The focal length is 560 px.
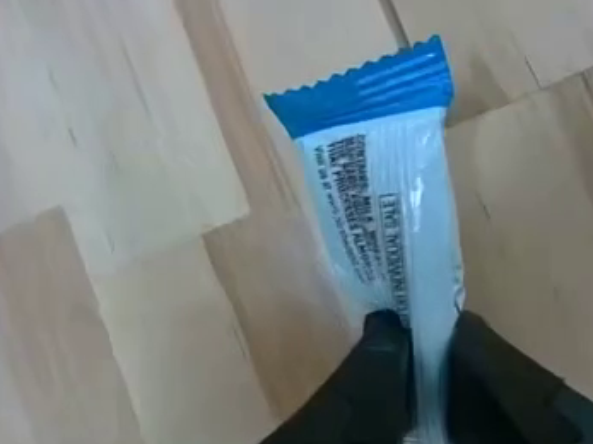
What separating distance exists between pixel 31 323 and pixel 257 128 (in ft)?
0.183

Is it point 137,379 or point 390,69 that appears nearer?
point 390,69

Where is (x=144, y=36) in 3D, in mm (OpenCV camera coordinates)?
(-26, -32, 103)

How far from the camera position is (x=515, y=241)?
3.45 inches

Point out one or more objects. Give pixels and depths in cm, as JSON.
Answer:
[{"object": "blue-and-white bar", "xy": [385, 202], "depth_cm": 8.8}]

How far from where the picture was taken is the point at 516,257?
0.287ft

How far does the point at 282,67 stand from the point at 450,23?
0.029 meters

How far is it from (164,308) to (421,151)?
0.053 m

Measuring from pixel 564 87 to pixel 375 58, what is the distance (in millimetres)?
31

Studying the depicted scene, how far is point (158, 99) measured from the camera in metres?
0.103

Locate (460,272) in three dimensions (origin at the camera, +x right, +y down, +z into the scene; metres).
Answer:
(0.027, 0.008, 0.088)

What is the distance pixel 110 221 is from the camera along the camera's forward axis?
0.106 metres

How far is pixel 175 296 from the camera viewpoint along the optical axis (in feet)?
0.338

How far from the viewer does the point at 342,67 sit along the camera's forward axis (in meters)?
0.094

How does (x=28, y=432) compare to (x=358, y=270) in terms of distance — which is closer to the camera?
(x=358, y=270)

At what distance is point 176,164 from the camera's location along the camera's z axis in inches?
4.02

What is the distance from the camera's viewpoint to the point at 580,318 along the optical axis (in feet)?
0.279
